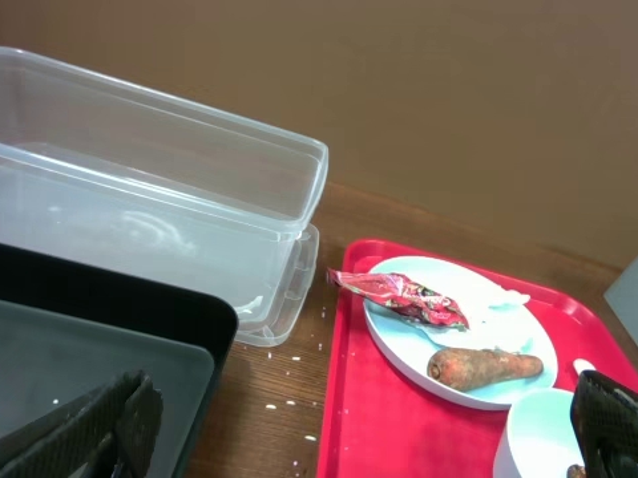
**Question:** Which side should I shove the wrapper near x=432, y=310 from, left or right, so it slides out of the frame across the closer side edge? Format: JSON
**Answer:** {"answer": "left"}

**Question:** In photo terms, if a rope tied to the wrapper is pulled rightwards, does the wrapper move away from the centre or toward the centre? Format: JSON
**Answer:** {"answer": "away from the centre"}

